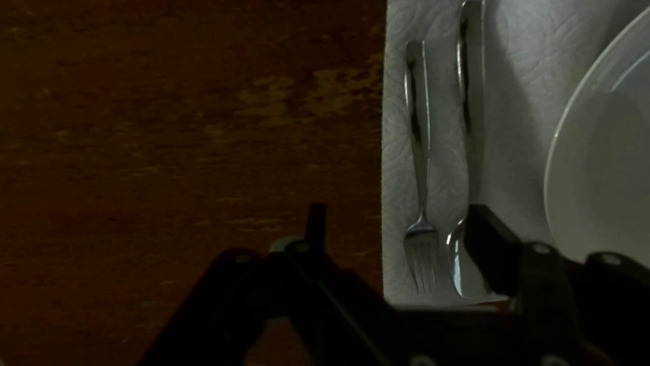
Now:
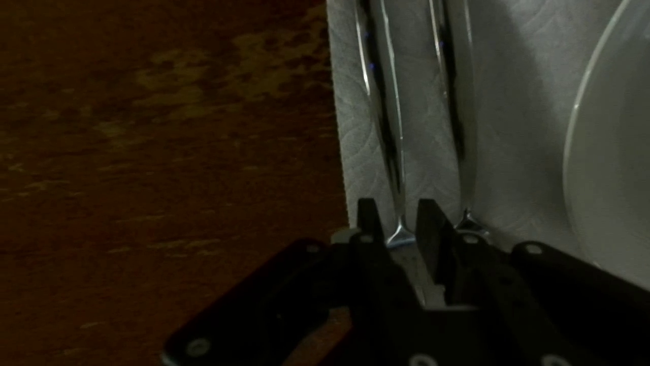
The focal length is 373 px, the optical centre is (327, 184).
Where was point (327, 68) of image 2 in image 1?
[379, 97]
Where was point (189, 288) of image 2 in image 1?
hidden
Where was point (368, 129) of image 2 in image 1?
[404, 143]
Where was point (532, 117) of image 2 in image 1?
[524, 142]
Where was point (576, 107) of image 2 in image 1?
[555, 135]
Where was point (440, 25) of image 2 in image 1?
[462, 74]
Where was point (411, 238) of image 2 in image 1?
[428, 227]
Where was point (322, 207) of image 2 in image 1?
[362, 199]
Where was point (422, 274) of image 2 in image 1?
[433, 257]
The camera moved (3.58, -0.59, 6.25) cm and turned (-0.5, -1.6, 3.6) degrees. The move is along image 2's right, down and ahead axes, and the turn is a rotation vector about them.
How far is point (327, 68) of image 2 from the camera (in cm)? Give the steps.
Match in image 1: (379, 97)
Lens distortion: small
With the camera's turn undone = (379, 97) rotated by (0.5, 1.6, -3.6) degrees = (384, 90)
Disparity in x = 384 - 327 = 57 px
Pixels from centre = 384 - 327 = 57 px
Depth = (focal length * move right - pixels from centre * move ahead) / disparity = (373 * 3.58 - 57 * 6.25) / 57 = (1335.34 - 356.25) / 57 = 979.09 / 57 = 17.2 cm
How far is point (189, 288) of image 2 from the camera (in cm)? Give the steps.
Match in image 1: hidden, so can't triangulate
Depth ~ 22.3 cm
